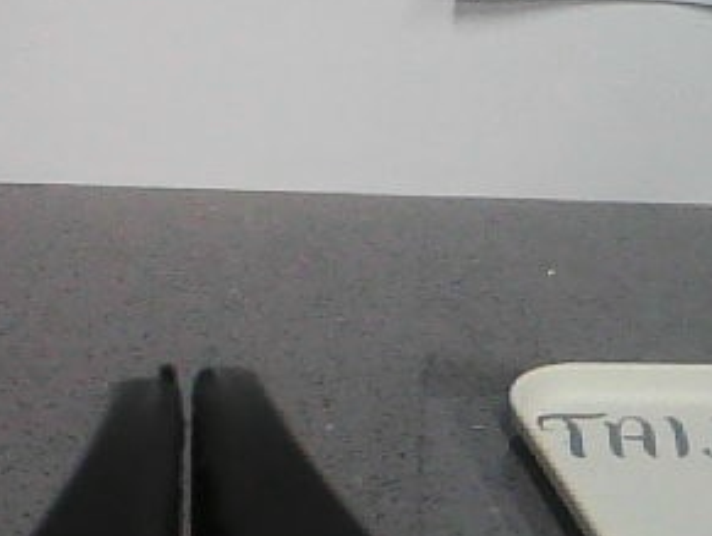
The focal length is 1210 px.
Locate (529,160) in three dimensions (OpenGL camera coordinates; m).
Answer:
(0.096, 0.061, -0.695)

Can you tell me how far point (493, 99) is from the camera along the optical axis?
0.68 meters

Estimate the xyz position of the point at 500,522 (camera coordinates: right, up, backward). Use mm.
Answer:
(41, -75, -380)

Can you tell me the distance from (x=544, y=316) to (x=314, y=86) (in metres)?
0.20

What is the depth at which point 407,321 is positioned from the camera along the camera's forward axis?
1.698ft

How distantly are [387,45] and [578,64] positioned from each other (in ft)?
0.34

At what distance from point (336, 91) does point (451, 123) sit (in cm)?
6.7

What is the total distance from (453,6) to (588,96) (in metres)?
0.09

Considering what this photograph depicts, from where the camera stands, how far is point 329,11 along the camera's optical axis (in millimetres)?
645

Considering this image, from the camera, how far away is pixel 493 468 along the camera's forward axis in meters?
0.41

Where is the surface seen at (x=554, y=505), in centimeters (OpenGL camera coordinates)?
(5.9, -7.2, -39.3)

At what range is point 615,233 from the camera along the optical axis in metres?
0.66

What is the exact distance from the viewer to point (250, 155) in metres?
0.67

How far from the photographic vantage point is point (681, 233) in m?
0.67

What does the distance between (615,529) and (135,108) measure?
366 millimetres

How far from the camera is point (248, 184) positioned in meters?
0.67

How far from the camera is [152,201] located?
639 mm
